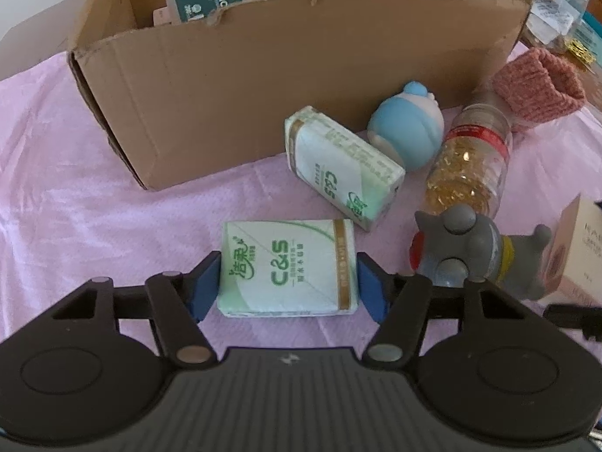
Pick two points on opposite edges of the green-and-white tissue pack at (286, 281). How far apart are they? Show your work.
Actual size ≈ 4.3 cm
Edges: (285, 220), (288, 316)
Apparent size = sqrt((288 - 285)^2 + (316 - 220)^2) = 96 px
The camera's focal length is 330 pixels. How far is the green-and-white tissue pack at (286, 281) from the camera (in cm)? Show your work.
Distance from the camera = focal length * actual size / apparent size = 330 * 4.3 / 96 = 14.8 cm
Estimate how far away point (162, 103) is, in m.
0.139
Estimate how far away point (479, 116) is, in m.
0.169
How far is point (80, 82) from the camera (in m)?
0.115
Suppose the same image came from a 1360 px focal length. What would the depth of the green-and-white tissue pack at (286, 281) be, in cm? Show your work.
Distance from the camera = focal length * actual size / apparent size = 1360 * 4.3 / 96 = 60.9 cm
